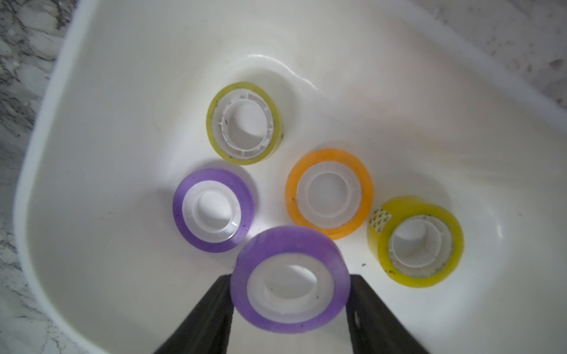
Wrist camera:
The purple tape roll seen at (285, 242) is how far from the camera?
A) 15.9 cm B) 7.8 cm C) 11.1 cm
B
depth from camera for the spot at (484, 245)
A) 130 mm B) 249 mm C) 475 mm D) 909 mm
A
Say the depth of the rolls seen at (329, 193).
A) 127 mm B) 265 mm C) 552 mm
A
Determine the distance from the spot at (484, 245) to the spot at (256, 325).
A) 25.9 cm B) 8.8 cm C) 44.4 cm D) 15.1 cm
D
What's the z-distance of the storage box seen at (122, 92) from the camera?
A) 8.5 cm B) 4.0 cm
A
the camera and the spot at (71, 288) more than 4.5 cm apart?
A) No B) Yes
B
